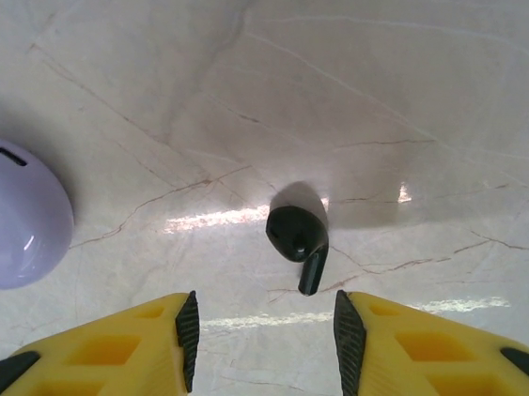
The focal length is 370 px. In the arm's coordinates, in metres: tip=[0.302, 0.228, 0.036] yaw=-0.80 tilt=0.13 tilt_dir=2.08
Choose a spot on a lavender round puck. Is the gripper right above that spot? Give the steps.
Lavender round puck: pixel (6, 213)
Spot straight below the gripper: (275, 250)
Gap right in the picture ≈ -0.071 m
Gap up in the picture ≈ 0.020 m
Picture right, in the arm's axes = (cos(yaw), sin(yaw)) = (cos(-0.80), sin(-0.80)) = (0.697, -0.717)
Picture up, in the arm's axes = (-sin(yaw), cos(yaw)) = (0.717, 0.697)
Move = gap right * picture right + gap up * picture up = -0.071 * (0.697, -0.717) + 0.020 * (0.717, 0.697) = (-0.035, 0.065) m
Goal = tip + move = (0.302, 0.228) + (-0.035, 0.065) = (0.267, 0.293) m
Length of the move = sqrt((-0.035)^2 + 0.065^2) = 0.074 m
Lined up (within 0.02 m)? 0.074 >= 0.02, so no
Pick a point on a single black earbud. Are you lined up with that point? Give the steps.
Single black earbud: pixel (298, 237)
Spot straight below the gripper: (275, 250)
Gap right in the picture ≈ 0.007 m
Gap up in the picture ≈ 0.011 m
Picture right, in the arm's axes = (cos(yaw), sin(yaw)) = (cos(-0.80), sin(-0.80)) = (0.697, -0.717)
Picture up, in the arm's axes = (-sin(yaw), cos(yaw)) = (0.717, 0.697)
Move = gap right * picture right + gap up * picture up = 0.007 * (0.697, -0.717) + 0.011 * (0.717, 0.697) = (0.013, 0.003) m
Goal = tip + move = (0.302, 0.228) + (0.013, 0.003) = (0.315, 0.231) m
Length of the move = sqrt(0.013^2 + 0.003^2) = 0.013 m
Lined up (within 0.02 m)? 0.013 < 0.02, so yes
